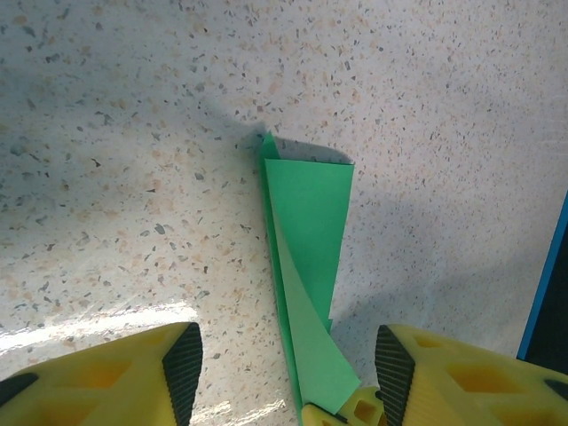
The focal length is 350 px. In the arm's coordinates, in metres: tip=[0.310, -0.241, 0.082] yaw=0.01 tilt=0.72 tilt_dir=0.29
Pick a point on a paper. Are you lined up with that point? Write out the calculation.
Paper: at (311, 231)
Going straight down, the gripper lands at: (181, 256)
Offset right in the image ≈ 0.072 m
Offset up in the image ≈ -0.004 m
Image right, in the arm's axes = (cos(yaw), sin(yaw)) = (cos(0.01), sin(0.01)) = (1.000, 0.010)
Image up, in the arm's axes = (-sin(yaw), cos(yaw)) = (-0.010, 1.000)
Move = offset right × image right + offset up × image up = 0.072 × (1.000, 0.010) + (-0.004) × (-0.010, 1.000) = (0.072, -0.003) m
Goal = tip + move = (0.310, -0.241) + (0.072, -0.003) = (0.382, -0.244) m
Length of the move = √(0.072² + (-0.003)²) = 0.072 m
Lined up (within 0.02 m)? 0.072 ≥ 0.02, so no
